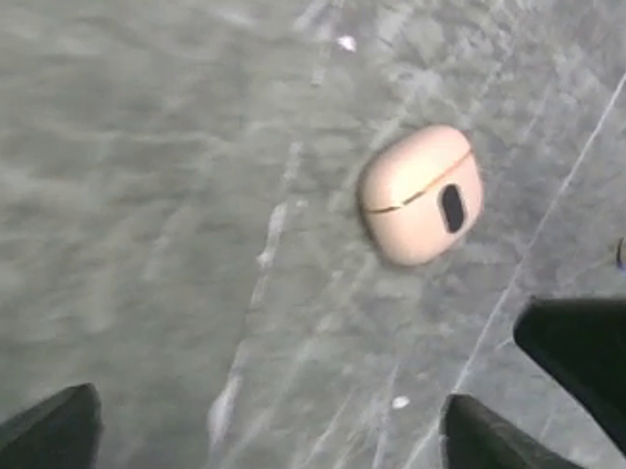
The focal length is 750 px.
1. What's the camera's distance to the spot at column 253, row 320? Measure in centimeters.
Close to 25.9cm.
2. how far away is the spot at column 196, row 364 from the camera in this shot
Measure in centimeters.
24.4cm, roughly.
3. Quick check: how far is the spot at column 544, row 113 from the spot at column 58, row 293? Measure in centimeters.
Best guess: 24.4cm.
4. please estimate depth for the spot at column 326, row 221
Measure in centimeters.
27.8cm from the camera.
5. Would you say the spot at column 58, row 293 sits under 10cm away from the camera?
No.
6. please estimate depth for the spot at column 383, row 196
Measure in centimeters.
The depth is 27.4cm.
